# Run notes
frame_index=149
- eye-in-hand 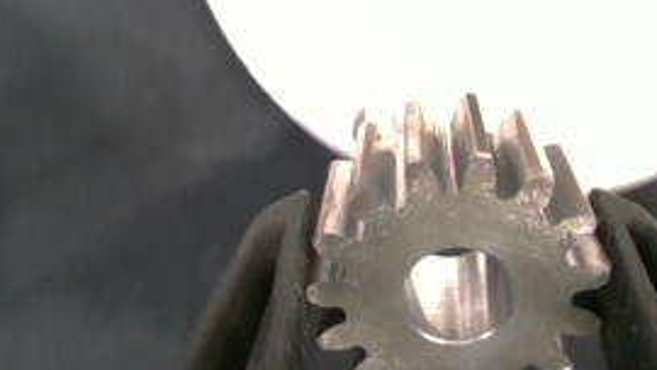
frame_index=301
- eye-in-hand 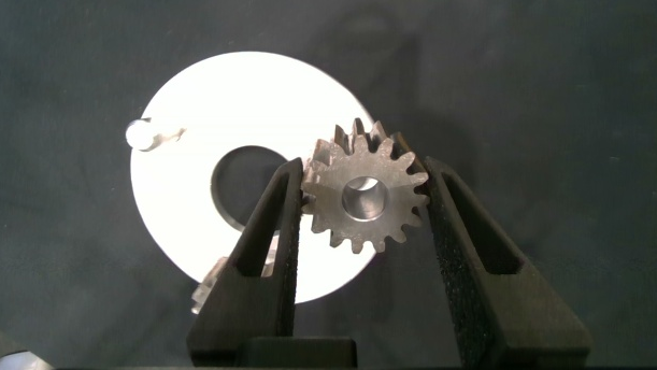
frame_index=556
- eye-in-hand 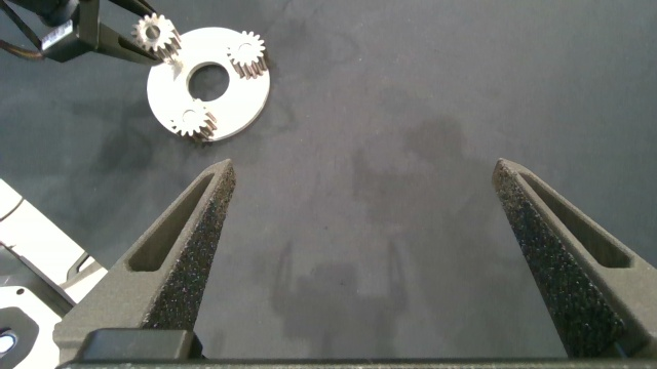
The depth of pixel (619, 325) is 6.7 centimeters.
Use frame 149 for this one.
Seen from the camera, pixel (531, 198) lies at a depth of 10.0 centimeters.
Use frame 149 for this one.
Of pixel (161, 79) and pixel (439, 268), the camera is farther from pixel (161, 79).
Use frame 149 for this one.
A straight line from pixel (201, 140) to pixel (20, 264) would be 5.7 centimeters long.
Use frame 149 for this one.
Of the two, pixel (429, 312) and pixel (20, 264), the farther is pixel (20, 264).
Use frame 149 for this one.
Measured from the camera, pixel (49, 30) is 17.7 centimeters away.
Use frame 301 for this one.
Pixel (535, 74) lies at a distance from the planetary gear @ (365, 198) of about 10.4 centimeters.
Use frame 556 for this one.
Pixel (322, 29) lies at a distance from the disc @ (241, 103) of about 13.0 centimeters.
